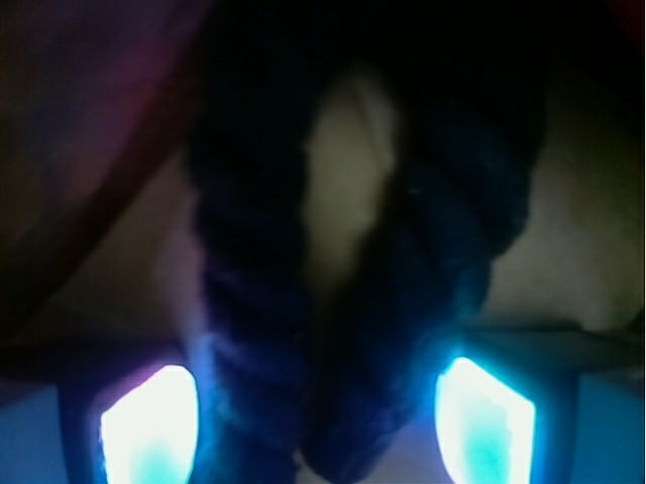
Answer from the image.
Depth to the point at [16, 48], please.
0.058 meters or so.

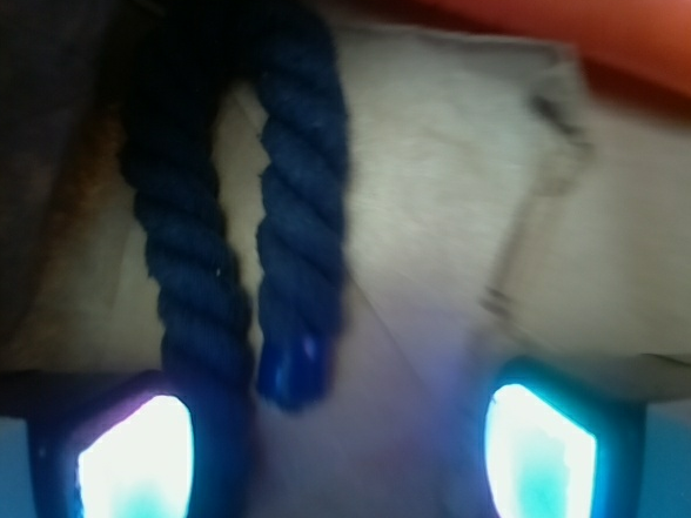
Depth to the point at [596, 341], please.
0.077 meters or so.

